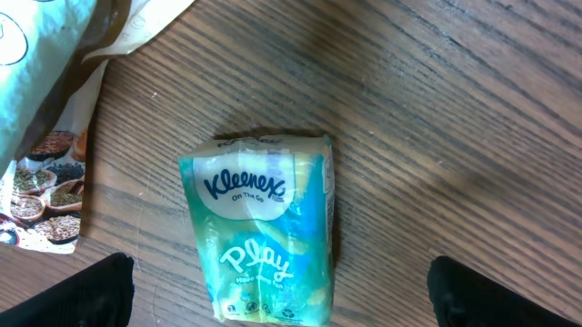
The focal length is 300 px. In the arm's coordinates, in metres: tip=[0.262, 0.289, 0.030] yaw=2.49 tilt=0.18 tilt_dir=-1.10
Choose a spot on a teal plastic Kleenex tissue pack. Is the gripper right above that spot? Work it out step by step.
Teal plastic Kleenex tissue pack: at (257, 181)
Spot straight below the gripper: (292, 250)
Offset right in the image ≈ -0.012 m
Offset up in the image ≈ 0.025 m
Image right, in the arm's axes = (cos(yaw), sin(yaw)) = (cos(2.49), sin(2.49)) = (-0.795, 0.606)
Image up, in the arm's axes = (-sin(yaw), cos(yaw)) = (-0.606, -0.795)
Move = offset right · image right + offset up · image up = -0.012 · (-0.795, 0.606) + 0.025 · (-0.606, -0.795) = (-0.006, -0.027) m
Target = tip + move = (0.262, 0.289) + (-0.006, -0.027) = (0.256, 0.262) m
Distance to move = √((-0.006)² + (-0.027)²) = 0.028 m
Lined up (within 0.02 m)? 0.028 ≥ 0.02, so no
